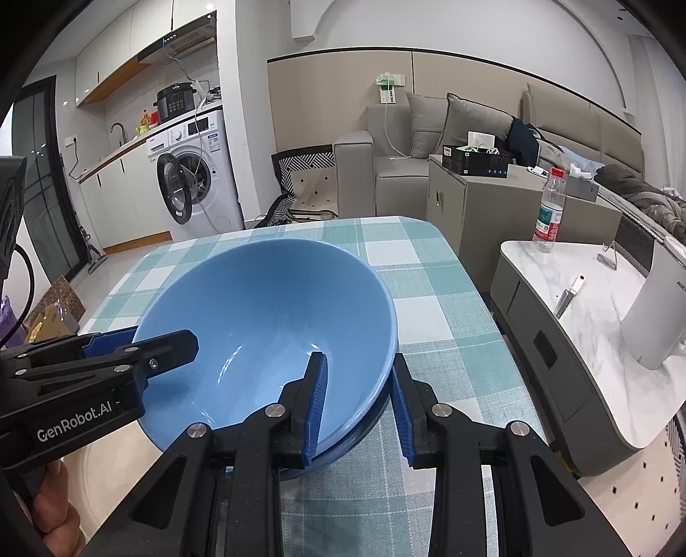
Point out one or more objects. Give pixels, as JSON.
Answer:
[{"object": "water bottle", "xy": [551, 209]}, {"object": "low marble side table", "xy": [601, 308]}]

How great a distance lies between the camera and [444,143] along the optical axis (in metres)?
1.25

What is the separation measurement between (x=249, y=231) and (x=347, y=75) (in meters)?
1.65

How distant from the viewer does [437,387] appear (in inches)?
8.61

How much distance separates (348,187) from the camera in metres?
1.20

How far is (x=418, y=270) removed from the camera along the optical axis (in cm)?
36.1

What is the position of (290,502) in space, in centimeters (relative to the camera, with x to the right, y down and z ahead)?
(-4.7, 15.2, 14.6)

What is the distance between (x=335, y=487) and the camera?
15.6cm

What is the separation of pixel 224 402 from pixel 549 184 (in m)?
0.75

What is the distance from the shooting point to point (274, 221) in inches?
64.80

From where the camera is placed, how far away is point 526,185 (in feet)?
1.96

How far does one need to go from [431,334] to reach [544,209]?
52.6cm

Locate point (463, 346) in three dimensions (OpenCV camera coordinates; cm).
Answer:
(11.2, 5.2, 25.2)

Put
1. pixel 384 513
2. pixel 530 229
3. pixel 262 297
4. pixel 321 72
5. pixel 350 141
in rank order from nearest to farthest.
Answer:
pixel 384 513
pixel 262 297
pixel 530 229
pixel 350 141
pixel 321 72

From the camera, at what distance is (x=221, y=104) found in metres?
1.06

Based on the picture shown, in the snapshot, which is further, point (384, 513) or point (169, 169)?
point (169, 169)

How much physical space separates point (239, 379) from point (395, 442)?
0.13 meters

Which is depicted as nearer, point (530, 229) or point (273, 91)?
point (530, 229)
